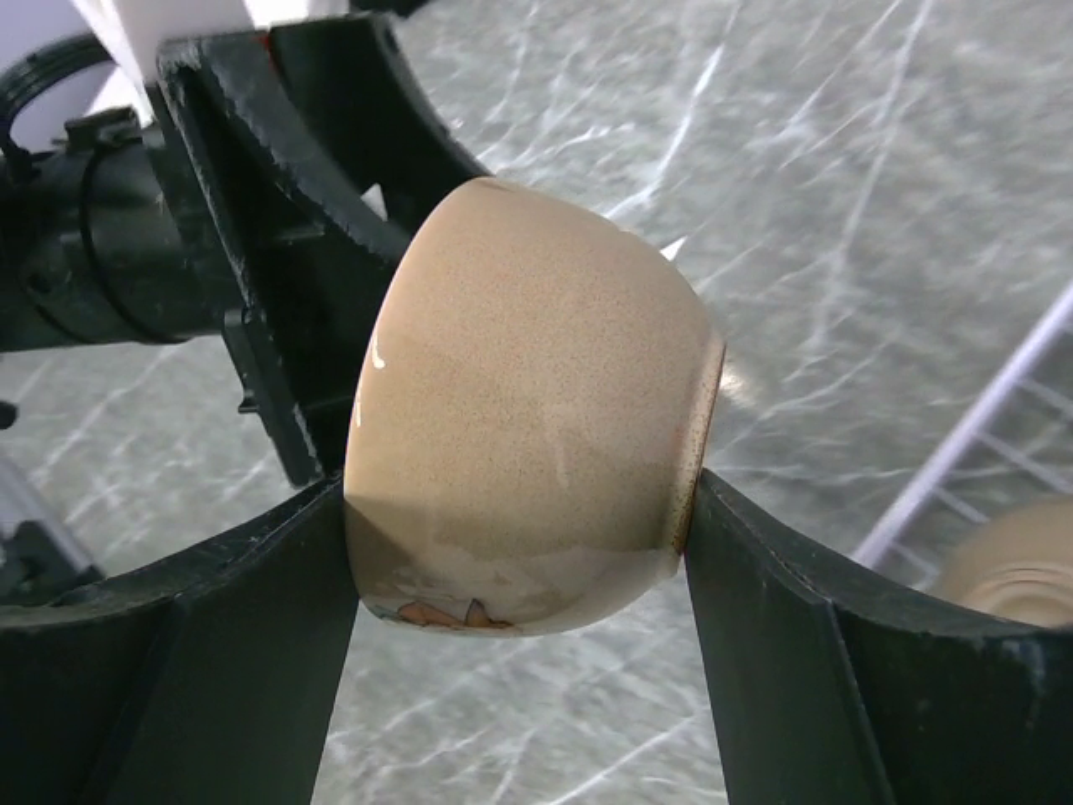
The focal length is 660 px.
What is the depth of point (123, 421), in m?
0.525
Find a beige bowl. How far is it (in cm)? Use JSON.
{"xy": [539, 384], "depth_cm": 12.0}
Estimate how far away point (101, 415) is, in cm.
53.6
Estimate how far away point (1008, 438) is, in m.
0.303
